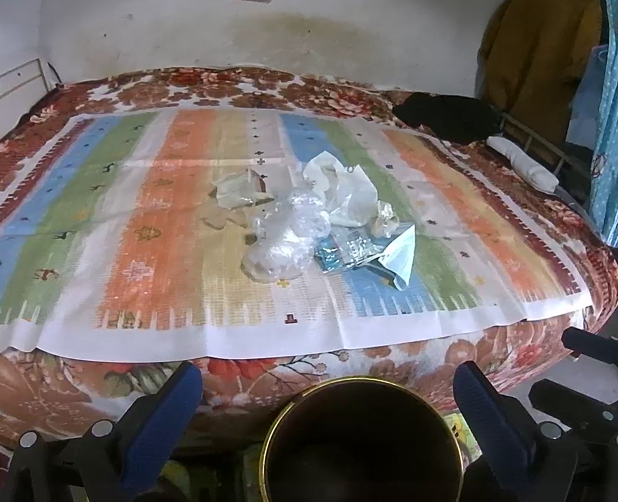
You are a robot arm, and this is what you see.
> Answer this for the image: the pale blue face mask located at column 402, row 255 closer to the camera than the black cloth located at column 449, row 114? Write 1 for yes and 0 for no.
1
